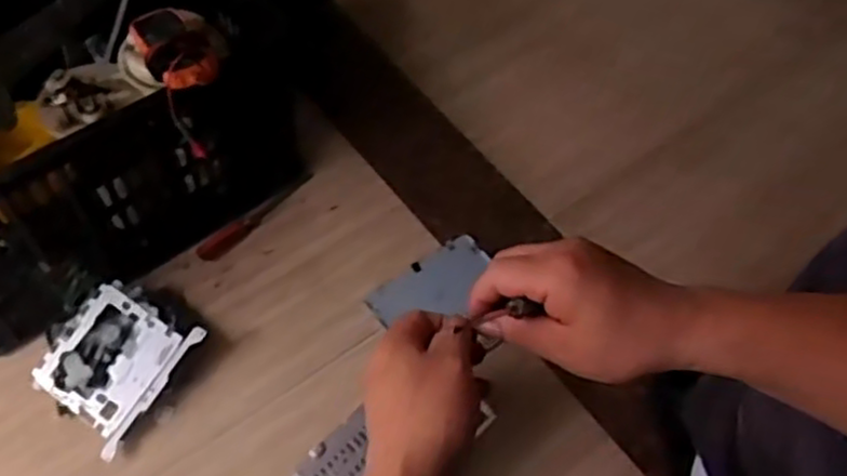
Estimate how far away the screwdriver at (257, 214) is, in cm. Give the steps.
Edges: (199, 258), (312, 176)
Real size parallel to the image plane ≈ 19.1 cm
Size in pixels = √((312 - 199)² + (258 - 176)²) = 140 px
Focal length ≈ 770 px
Distance from the camera = focal length × real size / size in pixels = 770 × 19.1 / 140 = 105.1 cm
